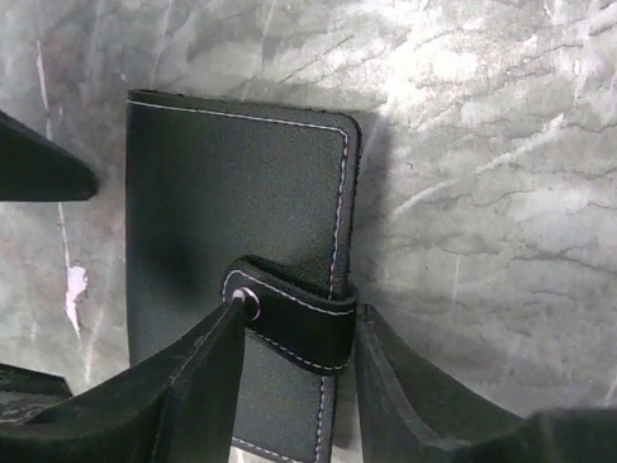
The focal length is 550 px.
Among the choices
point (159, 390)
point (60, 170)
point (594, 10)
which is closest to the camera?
point (159, 390)

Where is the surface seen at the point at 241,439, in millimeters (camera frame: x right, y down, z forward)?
(-21, 64, 169)

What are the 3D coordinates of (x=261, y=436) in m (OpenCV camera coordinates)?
(-0.014, 0.062, 0.164)

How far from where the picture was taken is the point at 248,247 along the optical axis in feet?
0.493

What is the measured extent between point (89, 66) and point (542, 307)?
161 millimetres

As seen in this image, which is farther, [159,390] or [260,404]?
[260,404]

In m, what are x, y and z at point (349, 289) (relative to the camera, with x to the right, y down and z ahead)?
(0.011, 0.015, 0.145)

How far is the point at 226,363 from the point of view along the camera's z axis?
11.9 centimetres

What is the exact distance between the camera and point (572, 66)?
11.3 cm

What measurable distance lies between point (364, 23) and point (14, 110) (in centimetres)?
15.1

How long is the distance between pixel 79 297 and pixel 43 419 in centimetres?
16.2

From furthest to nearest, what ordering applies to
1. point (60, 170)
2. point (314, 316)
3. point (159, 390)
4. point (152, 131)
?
point (60, 170), point (152, 131), point (314, 316), point (159, 390)

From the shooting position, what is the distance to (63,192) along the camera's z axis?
196 mm

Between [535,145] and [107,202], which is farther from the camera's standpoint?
[107,202]

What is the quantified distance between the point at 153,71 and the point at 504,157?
0.110 metres

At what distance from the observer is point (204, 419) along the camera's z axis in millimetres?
98

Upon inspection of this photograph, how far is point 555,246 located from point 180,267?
103mm

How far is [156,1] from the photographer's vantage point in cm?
16.7

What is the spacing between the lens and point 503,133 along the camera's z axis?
0.123 metres

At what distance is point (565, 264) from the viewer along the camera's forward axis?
0.400 ft

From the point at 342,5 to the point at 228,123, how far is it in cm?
4.1

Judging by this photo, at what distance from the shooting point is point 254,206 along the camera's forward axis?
14.6 centimetres
